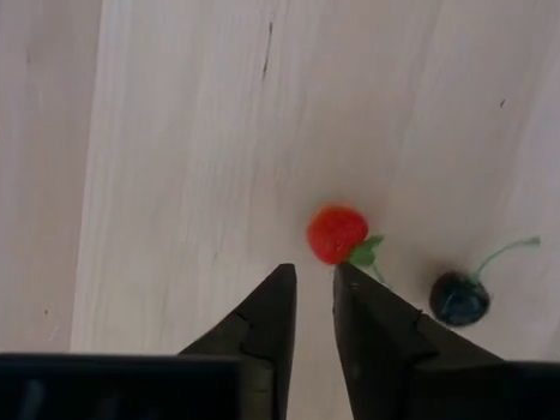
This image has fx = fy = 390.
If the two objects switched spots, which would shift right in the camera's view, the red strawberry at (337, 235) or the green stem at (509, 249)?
the red strawberry

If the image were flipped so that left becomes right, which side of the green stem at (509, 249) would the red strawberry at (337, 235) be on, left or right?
right

